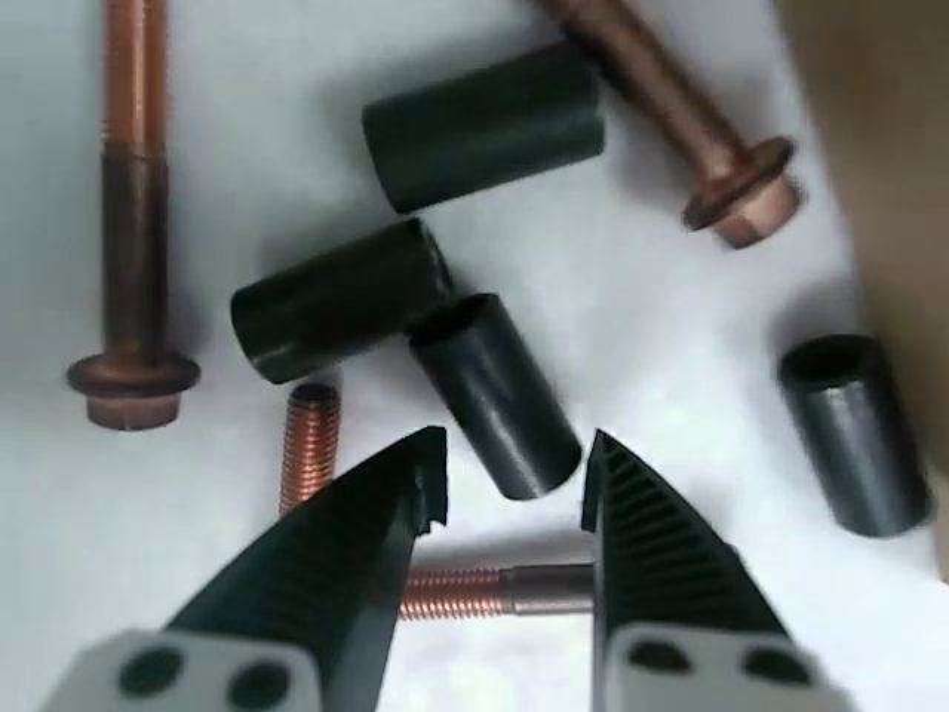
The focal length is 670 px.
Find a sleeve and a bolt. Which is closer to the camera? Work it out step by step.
Sleeve: pixel (496, 393), depth ≈ 11.2 cm
Bolt: pixel (490, 591), depth ≈ 13.6 cm
Compare the depths: 11.2 < 13.6
Answer: sleeve
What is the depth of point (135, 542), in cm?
13.8
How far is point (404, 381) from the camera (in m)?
0.128
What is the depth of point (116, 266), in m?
0.111
